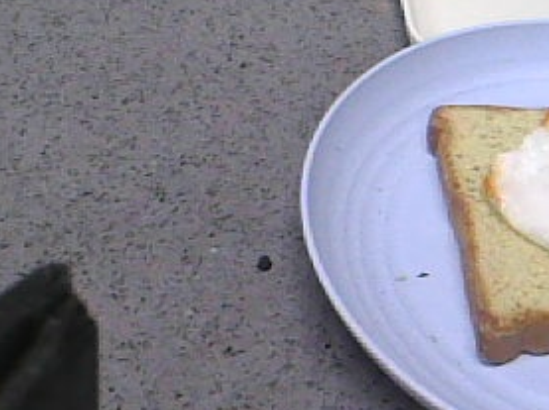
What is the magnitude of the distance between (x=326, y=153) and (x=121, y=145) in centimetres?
9.5

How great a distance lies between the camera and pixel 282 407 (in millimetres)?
321

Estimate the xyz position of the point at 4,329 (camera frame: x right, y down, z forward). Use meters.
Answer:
(-0.025, 0.011, 0.095)

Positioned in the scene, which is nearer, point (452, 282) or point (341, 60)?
point (452, 282)

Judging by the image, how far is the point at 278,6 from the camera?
0.488m

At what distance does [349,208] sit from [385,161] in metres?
0.033

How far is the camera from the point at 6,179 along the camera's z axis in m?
0.401

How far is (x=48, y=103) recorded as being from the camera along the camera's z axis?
17.14 inches

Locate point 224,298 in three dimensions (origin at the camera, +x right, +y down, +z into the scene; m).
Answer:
(-0.017, 0.033, 0.354)

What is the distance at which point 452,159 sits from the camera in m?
0.368

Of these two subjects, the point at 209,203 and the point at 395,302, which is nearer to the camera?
the point at 395,302

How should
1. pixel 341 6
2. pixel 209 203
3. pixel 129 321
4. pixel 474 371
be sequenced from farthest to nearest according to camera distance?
pixel 341 6 > pixel 209 203 > pixel 129 321 > pixel 474 371

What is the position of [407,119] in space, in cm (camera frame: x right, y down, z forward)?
(5.5, -3.5, 40.2)

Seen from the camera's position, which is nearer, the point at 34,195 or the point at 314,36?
the point at 34,195

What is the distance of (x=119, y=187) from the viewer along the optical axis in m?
0.396

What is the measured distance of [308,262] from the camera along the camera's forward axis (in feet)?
1.201

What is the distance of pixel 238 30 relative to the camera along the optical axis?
0.473 m

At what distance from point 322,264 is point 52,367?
22.8 centimetres

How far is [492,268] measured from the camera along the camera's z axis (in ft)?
1.074

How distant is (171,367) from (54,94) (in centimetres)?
16.1

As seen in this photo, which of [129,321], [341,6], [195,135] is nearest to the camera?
[129,321]

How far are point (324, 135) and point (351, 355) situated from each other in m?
0.085

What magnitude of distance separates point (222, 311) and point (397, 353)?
0.219 feet
